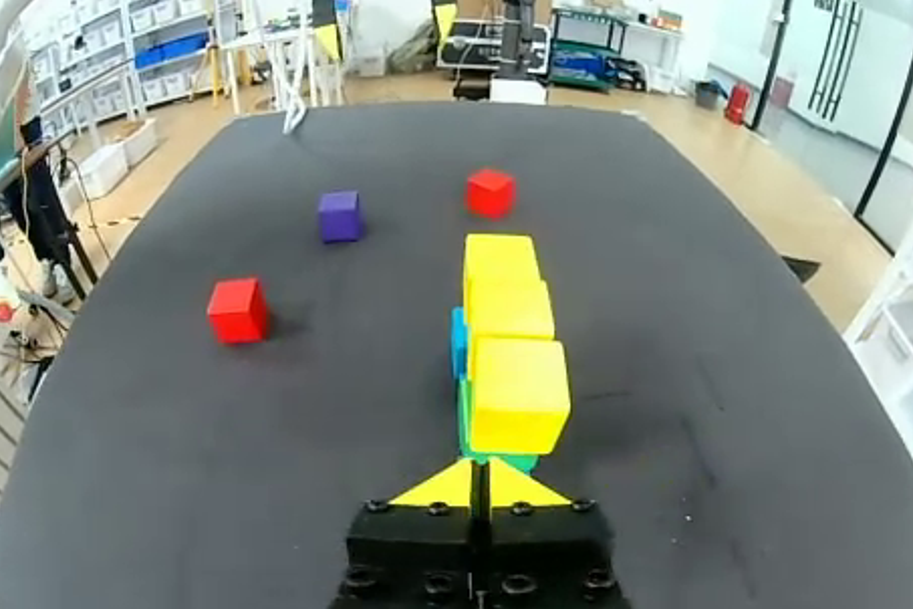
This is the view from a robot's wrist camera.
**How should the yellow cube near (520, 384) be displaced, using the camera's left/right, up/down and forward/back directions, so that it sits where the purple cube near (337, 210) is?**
13.1 cm left; 10.0 cm up; 17.4 cm forward.

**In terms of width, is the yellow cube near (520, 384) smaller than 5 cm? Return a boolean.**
True

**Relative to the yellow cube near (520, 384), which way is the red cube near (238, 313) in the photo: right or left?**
Left.

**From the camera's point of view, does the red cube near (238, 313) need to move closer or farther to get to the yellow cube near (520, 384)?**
Closer.

